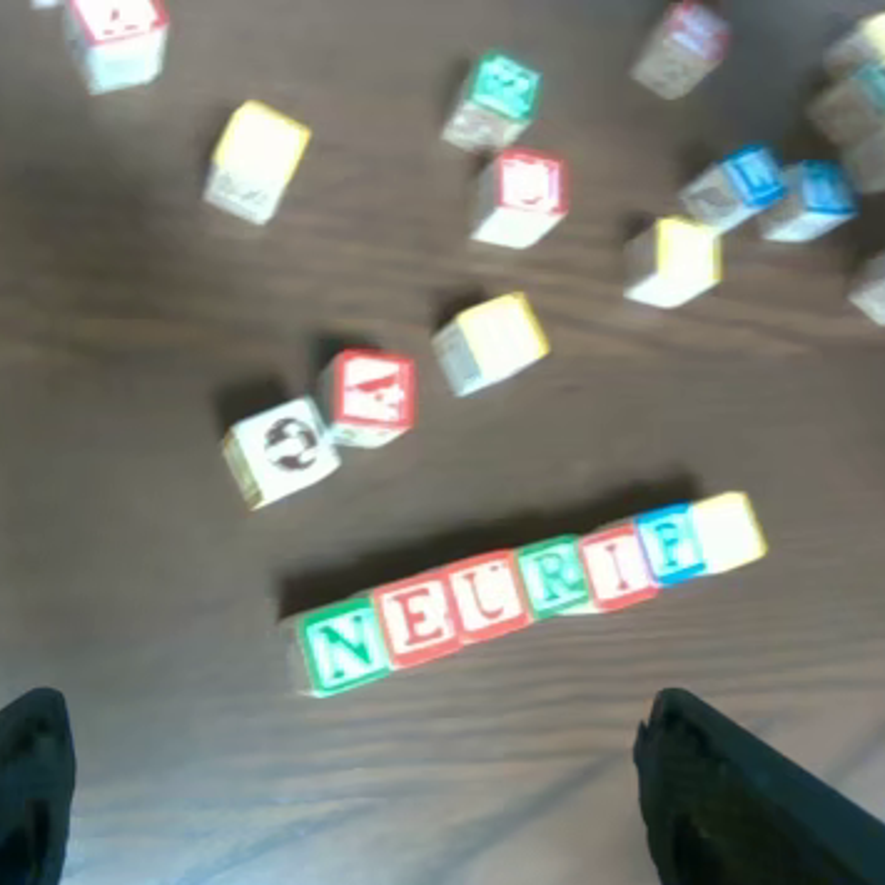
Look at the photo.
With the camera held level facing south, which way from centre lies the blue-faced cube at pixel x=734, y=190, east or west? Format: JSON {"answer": "west"}
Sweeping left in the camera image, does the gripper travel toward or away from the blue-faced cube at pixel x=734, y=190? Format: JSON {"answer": "away from"}
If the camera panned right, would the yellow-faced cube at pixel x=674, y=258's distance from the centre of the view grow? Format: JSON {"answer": "no"}
